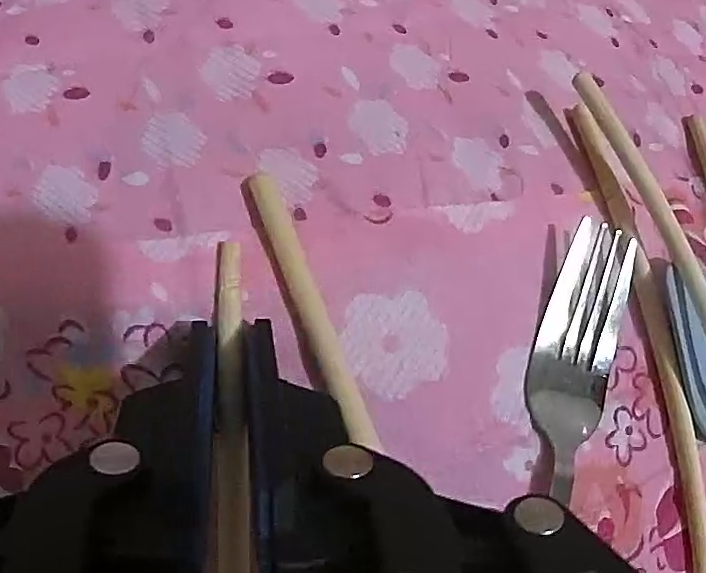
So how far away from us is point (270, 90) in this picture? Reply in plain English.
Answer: About 15.2 cm.
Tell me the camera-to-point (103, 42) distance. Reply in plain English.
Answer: About 14.5 cm from the camera.
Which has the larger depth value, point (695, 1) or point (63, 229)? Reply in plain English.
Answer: The more distant is point (695, 1).
